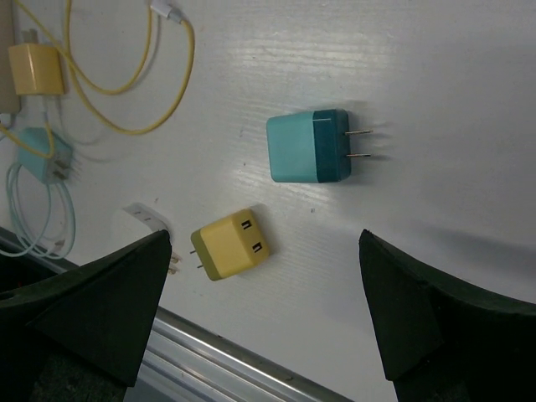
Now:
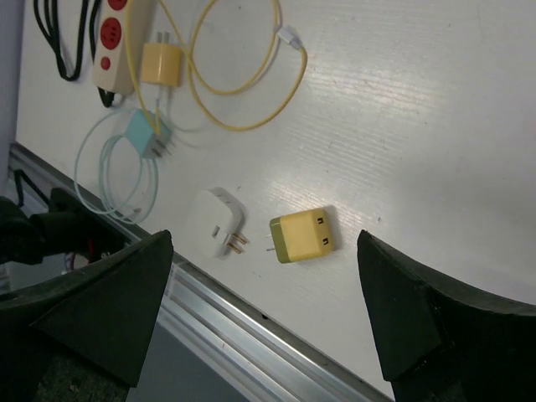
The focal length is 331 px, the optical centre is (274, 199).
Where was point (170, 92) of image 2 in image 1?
[59, 102]
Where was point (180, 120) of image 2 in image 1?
[77, 132]
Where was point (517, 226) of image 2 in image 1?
[464, 193]
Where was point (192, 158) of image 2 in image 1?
[100, 174]
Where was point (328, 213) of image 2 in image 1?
[256, 212]
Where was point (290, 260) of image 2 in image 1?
[220, 276]
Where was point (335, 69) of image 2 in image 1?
[227, 40]
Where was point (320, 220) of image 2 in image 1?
[246, 224]
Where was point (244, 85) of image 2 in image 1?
[133, 79]
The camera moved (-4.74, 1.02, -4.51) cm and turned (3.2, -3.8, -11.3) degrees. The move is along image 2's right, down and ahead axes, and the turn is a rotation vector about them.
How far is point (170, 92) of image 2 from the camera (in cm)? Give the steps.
Match in image 1: (59, 102)
Lens distortion: small
With the camera's turn undone = (59, 102) rotated by (-3.2, 3.8, 11.3) degrees = (112, 89)
Disparity in x = 112 - 170 = -58 px
Pixels from centre = 112 - 274 = -162 px
Depth = (focal length · move right - pixels from centre · move ahead) / disparity = (331 · (-4.74) - (-162) · (-4.51)) / (-58) = (-1568.94 - 730.62) / (-58) = -2299.56 / (-58) = 39.6 cm
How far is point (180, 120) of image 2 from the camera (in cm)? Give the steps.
Match in image 1: (77, 132)
Lens distortion: small
With the camera's turn undone = (77, 132) rotated by (-3.2, 3.8, 11.3) degrees = (122, 120)
Disparity in x = 122 - 180 = -58 px
Pixels from centre = 122 - 274 = -152 px
Depth = (focal length · move right - pixels from centre · move ahead) / disparity = (331 · (-4.74) - (-152) · (-4.51)) / (-58) = (-1568.94 - 685.52) / (-58) = -2254.46 / (-58) = 38.9 cm
